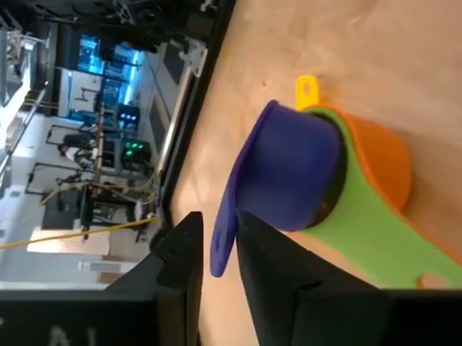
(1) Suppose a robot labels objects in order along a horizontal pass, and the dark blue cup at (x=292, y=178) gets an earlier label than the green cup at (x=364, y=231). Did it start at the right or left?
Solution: Left.
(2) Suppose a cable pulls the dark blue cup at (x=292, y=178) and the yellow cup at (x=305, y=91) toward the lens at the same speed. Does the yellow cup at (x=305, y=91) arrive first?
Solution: No.
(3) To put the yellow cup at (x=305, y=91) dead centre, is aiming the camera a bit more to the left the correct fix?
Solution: No.
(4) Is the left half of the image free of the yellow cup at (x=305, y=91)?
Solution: Yes.
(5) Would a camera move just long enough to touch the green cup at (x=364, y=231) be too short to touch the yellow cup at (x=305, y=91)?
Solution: Yes.
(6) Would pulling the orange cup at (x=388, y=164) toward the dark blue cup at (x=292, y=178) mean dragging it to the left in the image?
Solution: Yes.
